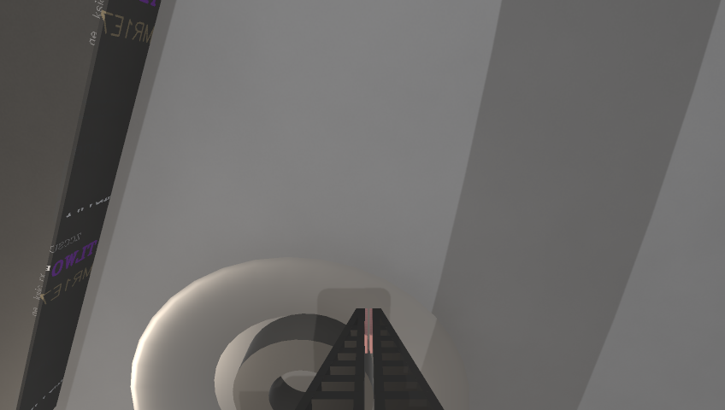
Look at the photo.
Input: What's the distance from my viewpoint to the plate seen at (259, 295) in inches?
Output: 6.4
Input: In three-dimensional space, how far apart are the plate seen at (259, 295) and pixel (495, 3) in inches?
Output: 6.1
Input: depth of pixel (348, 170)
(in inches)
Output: 6.2
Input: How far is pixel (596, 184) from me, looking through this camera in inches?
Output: 6.2
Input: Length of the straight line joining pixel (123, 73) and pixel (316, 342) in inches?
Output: 5.2
